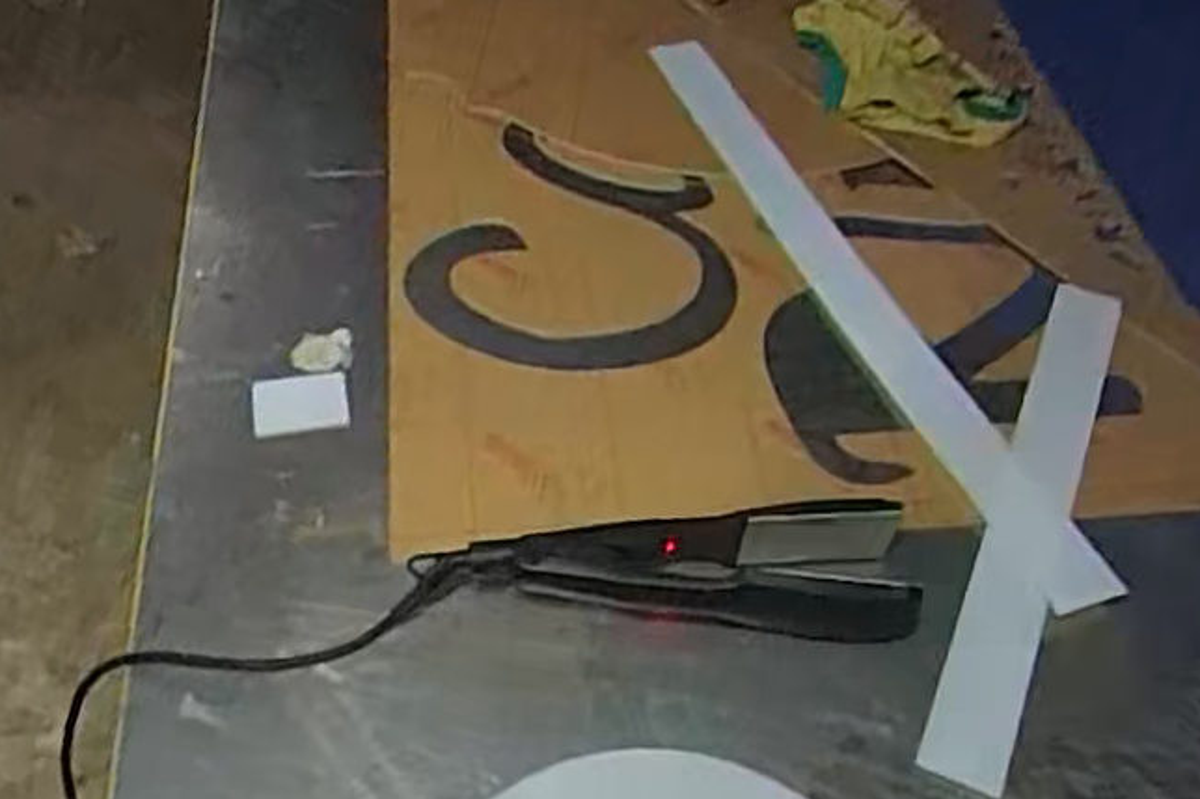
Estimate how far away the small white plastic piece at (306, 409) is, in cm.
85.0
